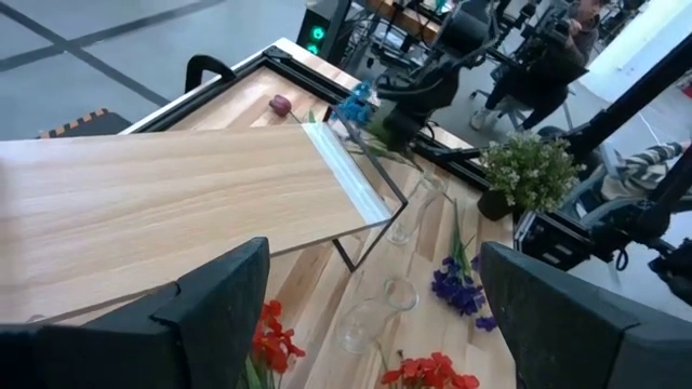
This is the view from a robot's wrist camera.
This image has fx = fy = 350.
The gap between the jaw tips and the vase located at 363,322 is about forty-four centimetres.
